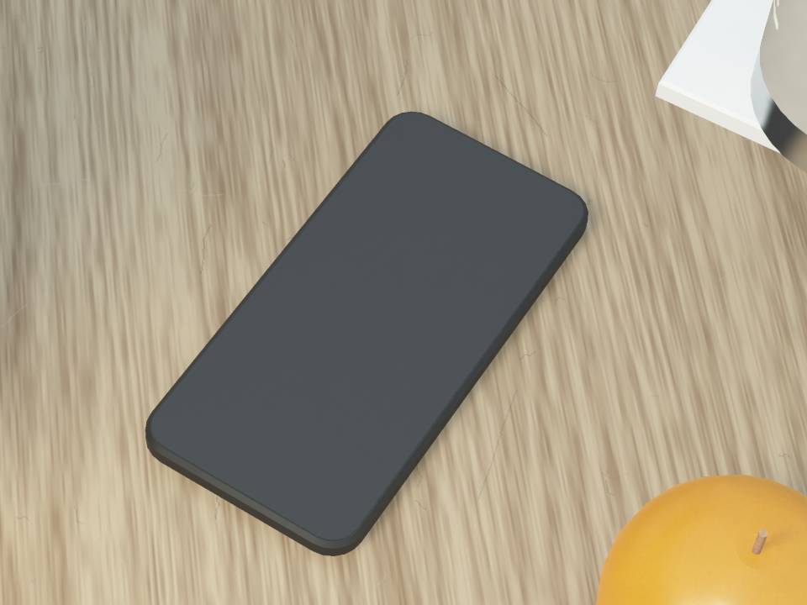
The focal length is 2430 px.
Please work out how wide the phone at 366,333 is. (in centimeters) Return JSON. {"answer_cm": 7.8}
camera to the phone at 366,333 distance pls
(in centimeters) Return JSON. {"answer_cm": 77.7}
